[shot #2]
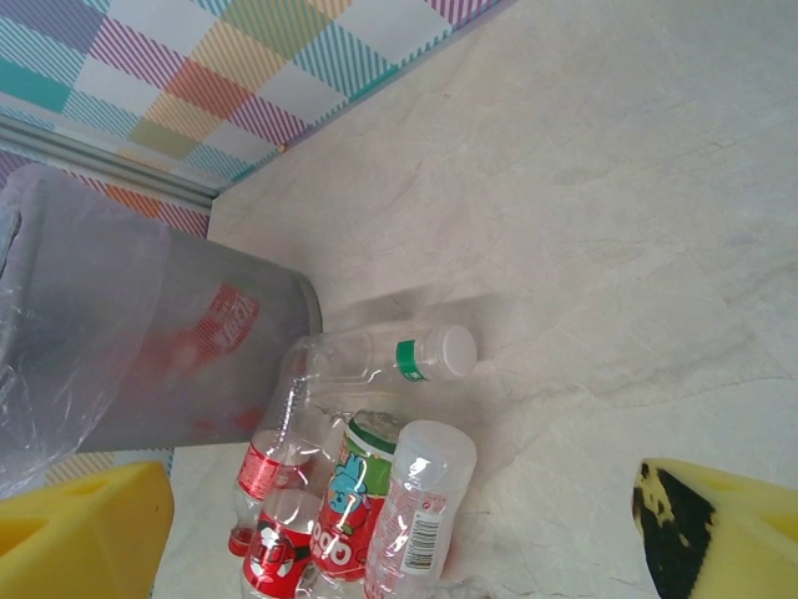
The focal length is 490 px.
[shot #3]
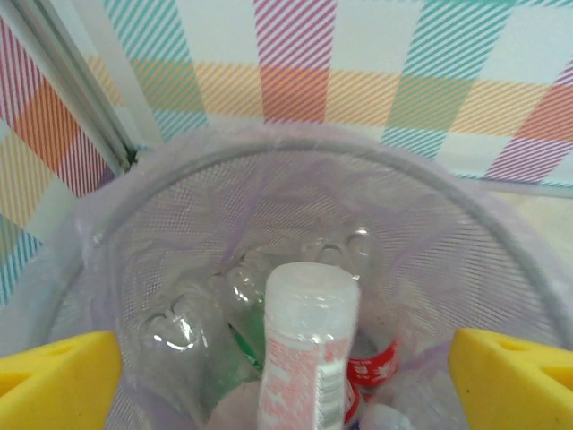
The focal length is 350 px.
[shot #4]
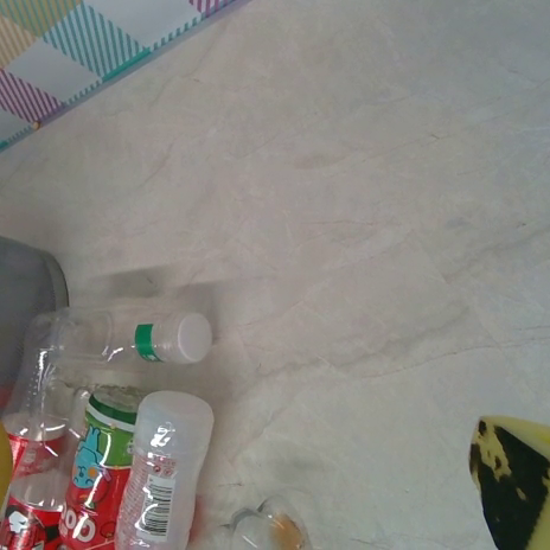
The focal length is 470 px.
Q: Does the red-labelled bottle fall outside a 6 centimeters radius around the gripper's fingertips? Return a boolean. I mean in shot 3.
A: True
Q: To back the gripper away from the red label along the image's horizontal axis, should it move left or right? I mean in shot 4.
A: Right
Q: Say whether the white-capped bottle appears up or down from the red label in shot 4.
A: Up
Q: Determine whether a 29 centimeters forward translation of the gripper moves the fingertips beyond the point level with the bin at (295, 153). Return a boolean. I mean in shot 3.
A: True
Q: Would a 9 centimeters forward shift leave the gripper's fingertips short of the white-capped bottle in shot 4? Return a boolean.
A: True
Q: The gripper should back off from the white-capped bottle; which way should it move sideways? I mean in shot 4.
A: Right
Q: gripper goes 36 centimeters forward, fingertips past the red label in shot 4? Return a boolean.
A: True
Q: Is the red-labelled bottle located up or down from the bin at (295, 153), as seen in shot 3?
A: Down
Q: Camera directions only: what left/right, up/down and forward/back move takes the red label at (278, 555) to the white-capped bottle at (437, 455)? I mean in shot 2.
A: 12.7 centimeters right, 11.4 centimeters up, 8.8 centimeters back
